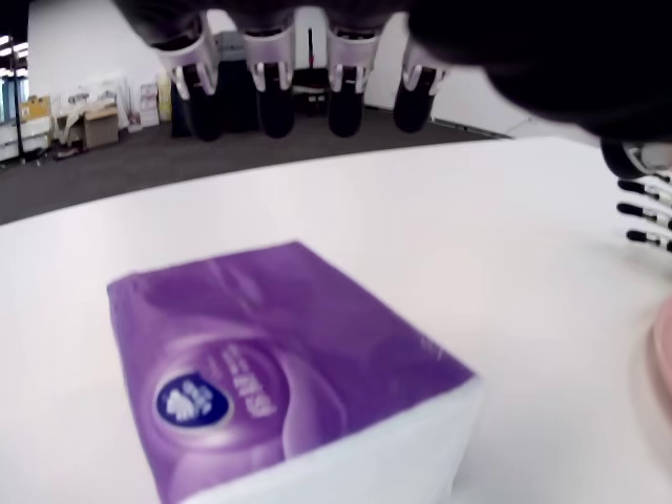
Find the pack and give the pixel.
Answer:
(272, 347)

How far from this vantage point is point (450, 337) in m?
0.26

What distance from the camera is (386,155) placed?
2.190 ft
